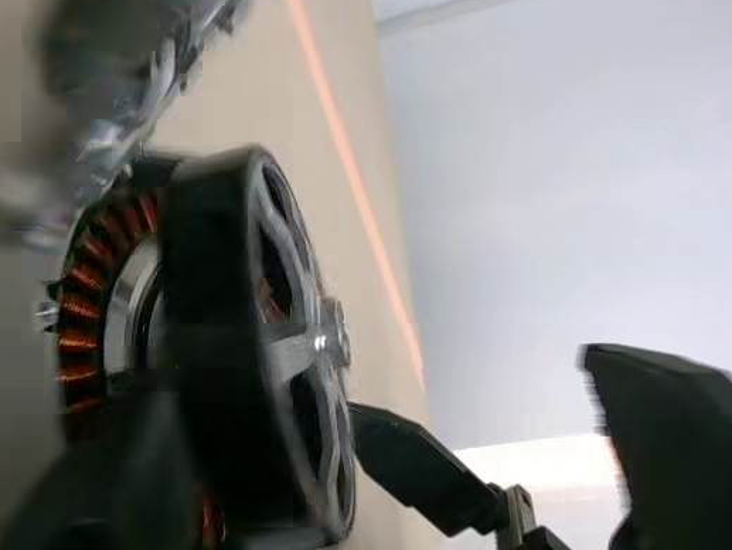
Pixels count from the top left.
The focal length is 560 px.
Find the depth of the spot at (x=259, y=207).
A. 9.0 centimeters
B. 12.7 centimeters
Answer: A
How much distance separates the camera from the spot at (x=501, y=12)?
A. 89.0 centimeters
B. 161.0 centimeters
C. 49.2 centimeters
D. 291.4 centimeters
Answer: A
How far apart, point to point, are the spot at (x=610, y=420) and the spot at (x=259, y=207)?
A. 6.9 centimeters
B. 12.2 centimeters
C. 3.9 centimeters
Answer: A
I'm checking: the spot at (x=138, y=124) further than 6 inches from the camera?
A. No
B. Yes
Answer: A
